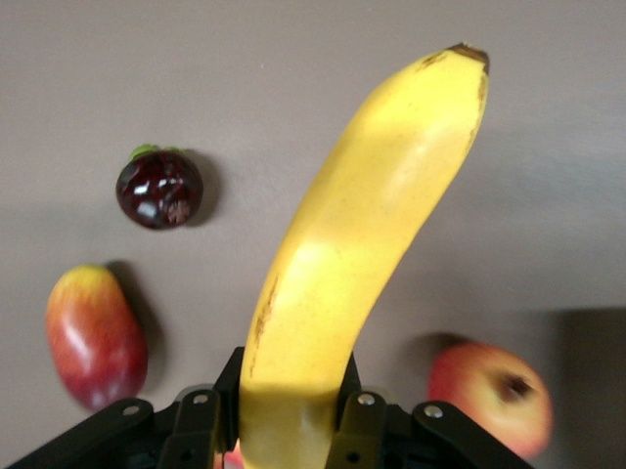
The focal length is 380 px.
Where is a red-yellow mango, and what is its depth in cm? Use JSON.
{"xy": [95, 332], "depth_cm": 28.0}
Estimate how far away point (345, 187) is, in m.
0.104
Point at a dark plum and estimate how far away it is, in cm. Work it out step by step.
Position in the image: (158, 189)
Edge pixels: (131, 160), (190, 219)
Size in the image = sqrt((190 - 131)^2 + (219 - 160)^2) = 83 px
Actual size ≈ 5.6 cm
Distance = focal length * actual size / size in the image = 380 * 5.6 / 83 = 25.6 cm
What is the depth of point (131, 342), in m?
0.293
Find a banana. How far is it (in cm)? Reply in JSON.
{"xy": [363, 244], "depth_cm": 10.4}
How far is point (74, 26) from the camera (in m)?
0.302
